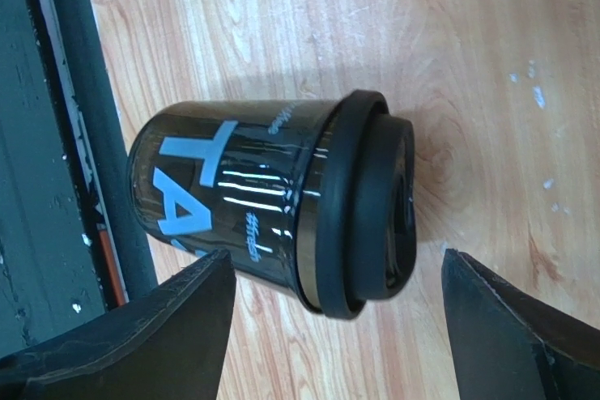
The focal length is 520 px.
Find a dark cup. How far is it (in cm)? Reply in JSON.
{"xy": [274, 179], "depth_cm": 17.9}
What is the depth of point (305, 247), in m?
0.173
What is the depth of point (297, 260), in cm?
17.7
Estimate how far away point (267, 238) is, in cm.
18.1
